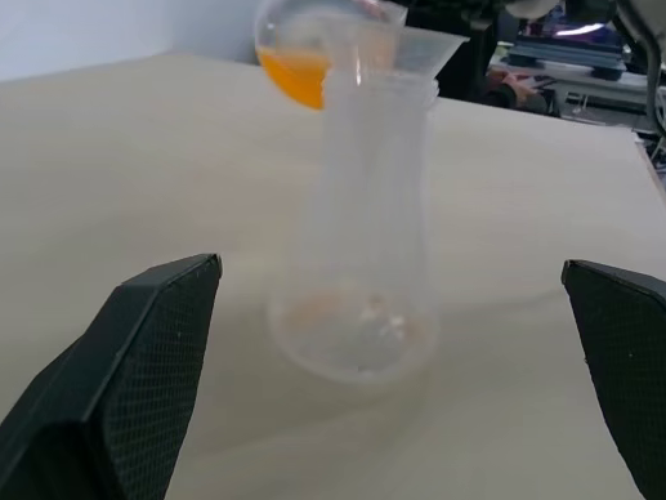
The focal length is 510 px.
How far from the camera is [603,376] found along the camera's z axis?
0.280 ft

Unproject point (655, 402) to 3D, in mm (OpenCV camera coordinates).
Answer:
(45, 22, 69)

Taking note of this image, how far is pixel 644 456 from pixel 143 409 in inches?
2.81

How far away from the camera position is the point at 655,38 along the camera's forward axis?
0.789ft

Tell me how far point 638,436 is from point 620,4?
0.22 metres

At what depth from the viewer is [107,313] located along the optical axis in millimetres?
71

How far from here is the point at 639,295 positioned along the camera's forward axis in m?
0.07

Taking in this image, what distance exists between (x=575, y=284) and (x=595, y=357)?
0.050ft

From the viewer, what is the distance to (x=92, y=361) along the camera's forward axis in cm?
6.3

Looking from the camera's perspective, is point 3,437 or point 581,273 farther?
point 581,273

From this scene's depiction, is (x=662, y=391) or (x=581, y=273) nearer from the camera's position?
(x=662, y=391)

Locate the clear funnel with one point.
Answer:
(399,47)

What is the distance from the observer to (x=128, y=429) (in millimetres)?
64

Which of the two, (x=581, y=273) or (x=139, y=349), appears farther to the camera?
(x=581, y=273)

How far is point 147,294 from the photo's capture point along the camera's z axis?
75mm

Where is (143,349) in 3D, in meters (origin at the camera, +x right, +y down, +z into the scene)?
(-0.025, 0.013, 0.068)

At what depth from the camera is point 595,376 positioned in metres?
0.09
